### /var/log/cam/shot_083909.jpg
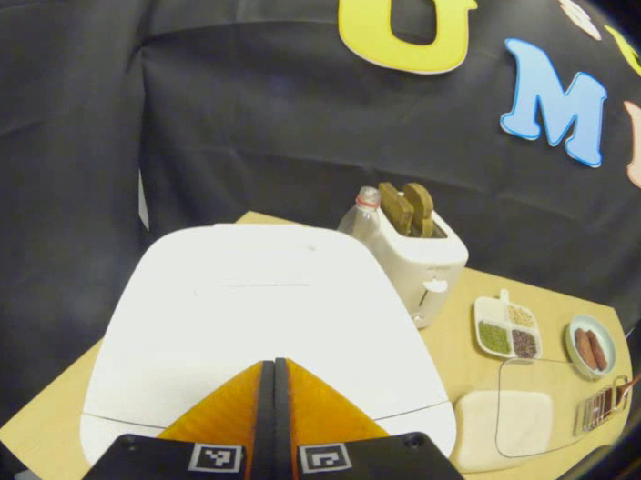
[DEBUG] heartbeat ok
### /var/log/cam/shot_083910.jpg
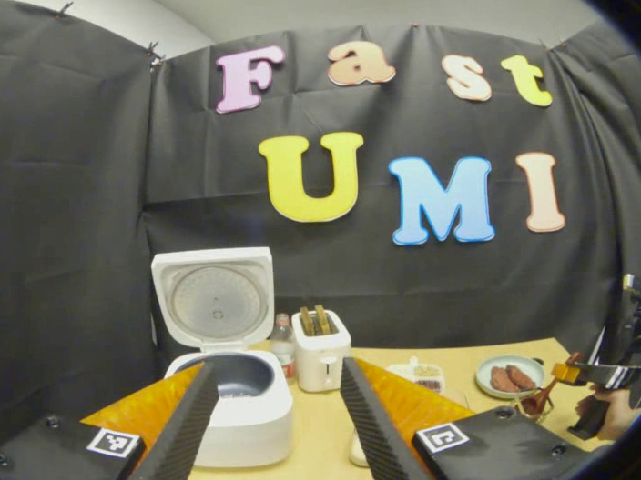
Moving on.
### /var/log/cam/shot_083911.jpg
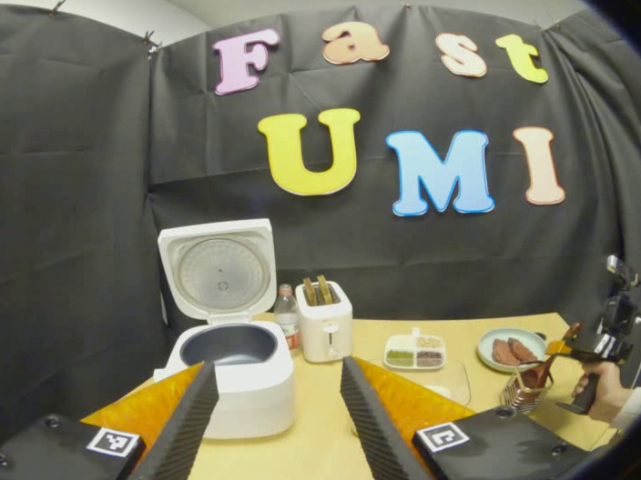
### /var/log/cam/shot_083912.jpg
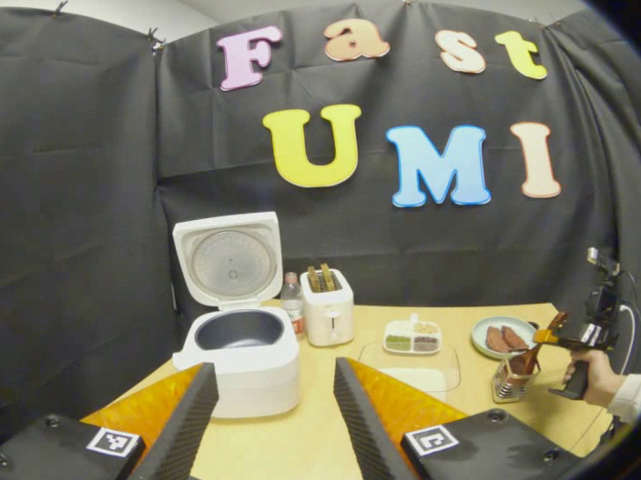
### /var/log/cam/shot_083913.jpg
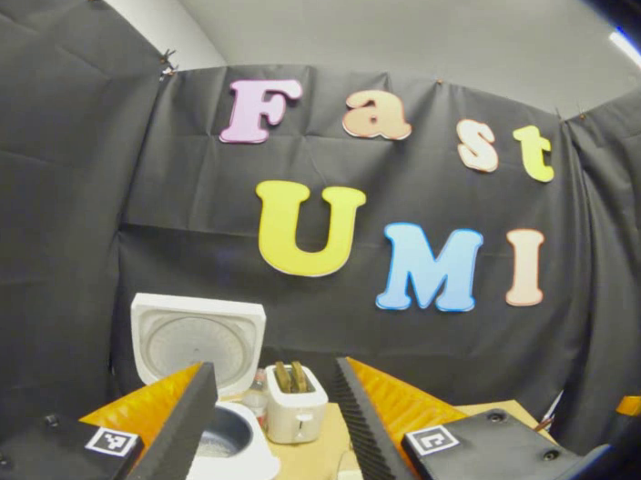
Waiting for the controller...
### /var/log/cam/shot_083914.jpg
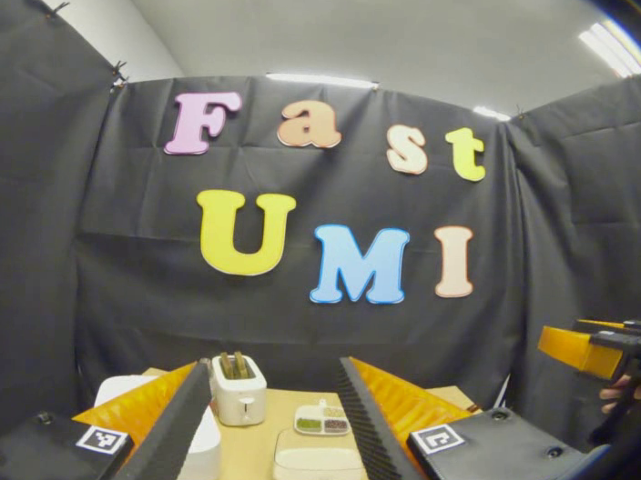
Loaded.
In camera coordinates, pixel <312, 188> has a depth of 1090 mm.
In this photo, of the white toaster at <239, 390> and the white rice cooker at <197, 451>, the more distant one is the white toaster.
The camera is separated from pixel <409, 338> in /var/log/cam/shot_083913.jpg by 917 mm.
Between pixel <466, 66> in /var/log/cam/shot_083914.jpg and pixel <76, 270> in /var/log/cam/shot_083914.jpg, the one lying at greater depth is pixel <466, 66> in /var/log/cam/shot_083914.jpg.
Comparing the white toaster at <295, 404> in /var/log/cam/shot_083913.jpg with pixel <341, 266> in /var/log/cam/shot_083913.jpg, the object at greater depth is pixel <341, 266> in /var/log/cam/shot_083913.jpg.
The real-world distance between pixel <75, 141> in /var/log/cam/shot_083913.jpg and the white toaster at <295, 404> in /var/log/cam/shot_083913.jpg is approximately 1091 mm.
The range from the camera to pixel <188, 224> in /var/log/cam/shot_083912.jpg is 629 mm.
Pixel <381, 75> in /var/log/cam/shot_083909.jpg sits 546 mm from the camera.
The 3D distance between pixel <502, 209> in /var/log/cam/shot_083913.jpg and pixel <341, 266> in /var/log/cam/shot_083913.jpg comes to 676 mm.
